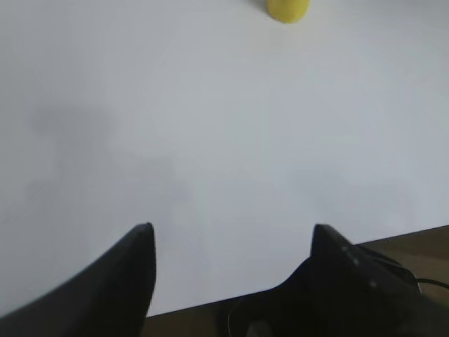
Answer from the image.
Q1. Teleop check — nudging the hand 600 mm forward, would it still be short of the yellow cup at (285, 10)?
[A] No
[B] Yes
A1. A

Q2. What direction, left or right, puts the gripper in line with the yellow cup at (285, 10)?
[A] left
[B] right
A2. B

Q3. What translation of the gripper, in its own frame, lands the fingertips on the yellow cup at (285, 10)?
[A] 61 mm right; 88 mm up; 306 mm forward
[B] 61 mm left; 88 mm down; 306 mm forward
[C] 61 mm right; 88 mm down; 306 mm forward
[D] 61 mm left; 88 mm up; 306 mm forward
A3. A

